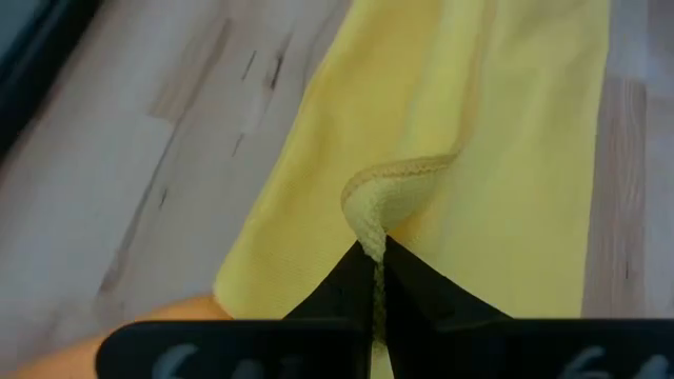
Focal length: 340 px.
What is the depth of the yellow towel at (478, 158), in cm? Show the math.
Actual size: about 19.9 cm
Edge pixels: (279, 158), (593, 158)
Size in pixels = 593 - 279 = 314 px
Distance = focal length * actual size / size in pixels = 340 * 19.9 / 314 = 21.5 cm
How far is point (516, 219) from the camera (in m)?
0.203
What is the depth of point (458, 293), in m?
0.067
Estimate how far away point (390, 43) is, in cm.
23.7
